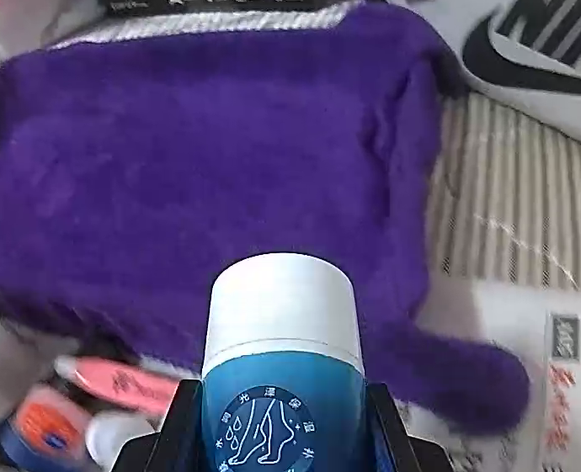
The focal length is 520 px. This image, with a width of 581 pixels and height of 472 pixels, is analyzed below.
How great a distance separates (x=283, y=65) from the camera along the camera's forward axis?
12.63 inches

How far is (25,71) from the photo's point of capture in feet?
1.212

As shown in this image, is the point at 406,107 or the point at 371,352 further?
the point at 406,107

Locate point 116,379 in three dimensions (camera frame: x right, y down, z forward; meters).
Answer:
(-0.072, 0.059, 0.200)

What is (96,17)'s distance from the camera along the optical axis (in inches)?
18.17

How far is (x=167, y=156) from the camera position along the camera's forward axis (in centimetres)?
30.3

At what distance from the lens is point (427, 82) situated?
10.51 inches

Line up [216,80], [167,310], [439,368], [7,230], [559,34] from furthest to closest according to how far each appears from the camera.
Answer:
1. [216,80]
2. [7,230]
3. [559,34]
4. [167,310]
5. [439,368]

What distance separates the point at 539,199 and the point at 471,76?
0.089m

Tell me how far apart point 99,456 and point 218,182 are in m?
0.158

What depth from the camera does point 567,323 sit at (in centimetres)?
19.5

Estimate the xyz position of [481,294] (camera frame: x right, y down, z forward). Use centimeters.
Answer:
(8.4, 2.5, 21.5)

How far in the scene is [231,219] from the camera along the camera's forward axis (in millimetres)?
263

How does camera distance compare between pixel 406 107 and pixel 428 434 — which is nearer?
pixel 428 434

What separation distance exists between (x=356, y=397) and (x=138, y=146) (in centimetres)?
25.8

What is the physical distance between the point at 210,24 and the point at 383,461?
40.8 centimetres

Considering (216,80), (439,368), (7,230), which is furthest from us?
(216,80)

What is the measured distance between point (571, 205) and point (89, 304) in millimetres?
240

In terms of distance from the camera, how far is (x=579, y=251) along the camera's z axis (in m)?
0.226

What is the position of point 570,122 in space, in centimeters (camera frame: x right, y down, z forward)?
(15.6, -6.5, 25.4)

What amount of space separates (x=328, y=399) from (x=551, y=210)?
7.99 inches

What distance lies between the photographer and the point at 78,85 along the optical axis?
36.6 centimetres

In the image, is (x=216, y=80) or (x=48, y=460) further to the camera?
(x=216, y=80)
